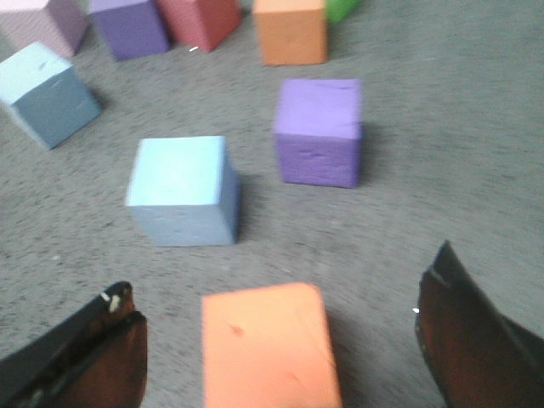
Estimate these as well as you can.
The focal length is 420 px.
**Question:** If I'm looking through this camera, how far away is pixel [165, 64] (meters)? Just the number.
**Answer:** 0.446

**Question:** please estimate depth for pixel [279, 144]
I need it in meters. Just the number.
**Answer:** 0.302

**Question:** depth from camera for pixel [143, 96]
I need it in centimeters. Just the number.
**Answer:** 42.0

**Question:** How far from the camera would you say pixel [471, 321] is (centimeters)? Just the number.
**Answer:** 8.8

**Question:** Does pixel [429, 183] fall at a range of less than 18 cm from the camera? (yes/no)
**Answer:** no

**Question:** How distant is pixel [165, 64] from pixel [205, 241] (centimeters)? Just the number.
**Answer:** 22.7

